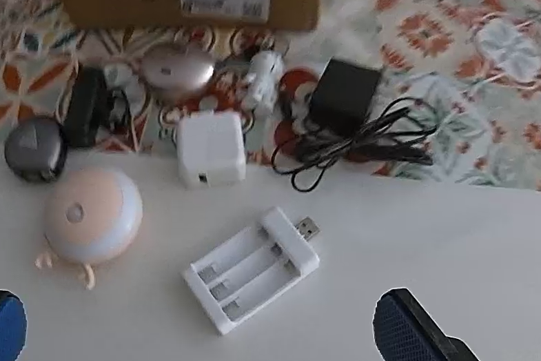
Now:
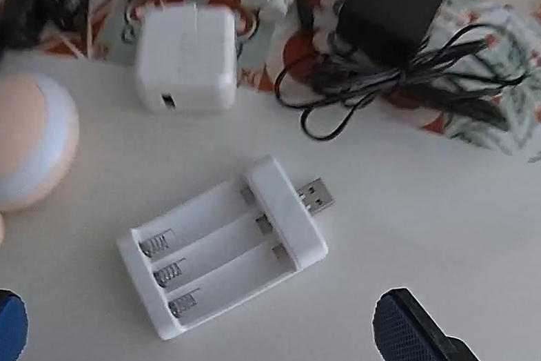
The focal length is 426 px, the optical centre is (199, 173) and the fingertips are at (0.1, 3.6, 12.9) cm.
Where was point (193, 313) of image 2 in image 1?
[238, 313]
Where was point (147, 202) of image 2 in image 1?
[195, 247]
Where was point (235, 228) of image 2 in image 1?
[257, 255]
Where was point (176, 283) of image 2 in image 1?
[224, 295]
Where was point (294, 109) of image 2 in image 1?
[286, 174]
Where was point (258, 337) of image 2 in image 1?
[283, 324]
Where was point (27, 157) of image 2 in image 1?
[112, 224]
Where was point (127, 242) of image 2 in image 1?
[189, 272]
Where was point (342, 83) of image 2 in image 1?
[315, 153]
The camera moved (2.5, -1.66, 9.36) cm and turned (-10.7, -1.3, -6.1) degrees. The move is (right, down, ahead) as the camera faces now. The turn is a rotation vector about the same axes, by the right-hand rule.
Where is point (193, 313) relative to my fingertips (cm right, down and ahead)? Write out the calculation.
Same point in image 1: (238, 313)
Lens distortion: small
With the camera's turn undone = (238, 313) rotated by (10.7, 1.3, 6.1) degrees = (236, 233)
Shift in y = 233 - 313 = -80 px
Pixels from centre = 233 - 173 = 60 px
Depth = (focal length * move down - pixels from centre * move ahead) / shift = (426 * (-1.66) - 60 * 9.36) / (-80) = (-707.16 - 561.6) / (-80) = -1268.76 / (-80) = 15.9 cm
Right of the camera: about -0.2 cm
Down from the camera: about 5.4 cm
From the fingertips = (right, down, depth) - fingertips = (-0.2, 5.4, 15.9) - (0.1, 3.6, 12.9) = (-0.3, 1.8, 3.0) cm
Between the fingers? no
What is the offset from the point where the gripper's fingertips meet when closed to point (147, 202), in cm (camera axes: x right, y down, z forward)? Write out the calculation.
Same point in image 1: (195, 247)
Lens distortion: small
With the camera's turn undone = (195, 247) rotated by (10.7, 1.3, 6.1) degrees = (201, 167)
Shift in x = 201 - 147 = 54 px
Pixels from centre = 201 - 199 = 2 px
Depth = (focal length * move right - pixels from centre * move ahead) / shift = (426 * 2.5 - 2 * 9.36) / 54 = (1065 - 18.72) / 54 = 1046.28 / 54 = 19.4 cm
Right of the camera = (x - centre x) * depth / focal length = (147 - 199) * 19.4 / 426 = -2.4 cm
Down from the camera = (y - centre y) * depth / focal length = (202 - 173) * 19.4 / 426 = 1.3 cm
From the fingertips = (right, down, depth) - fingertips = (-2.4, 1.3, 19.4) - (0.1, 3.6, 12.9) = (-2.5, -2.3, 6.5) cm
Between the fingers? no
